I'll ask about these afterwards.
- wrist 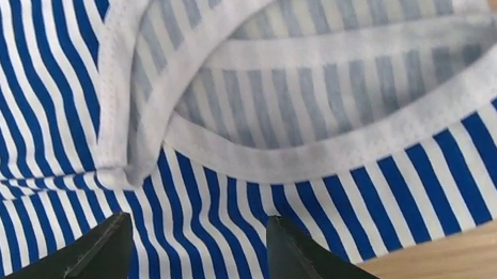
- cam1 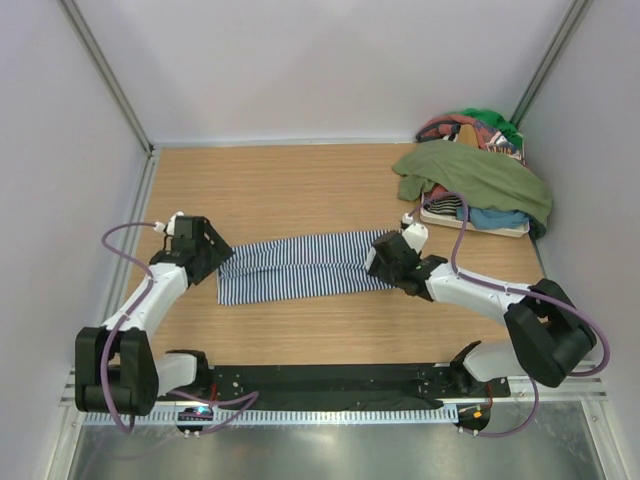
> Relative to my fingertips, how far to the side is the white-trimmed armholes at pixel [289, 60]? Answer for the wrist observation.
Right 1.4 inches.
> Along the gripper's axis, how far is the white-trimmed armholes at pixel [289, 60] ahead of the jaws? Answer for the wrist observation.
Approx. 2.1 inches.
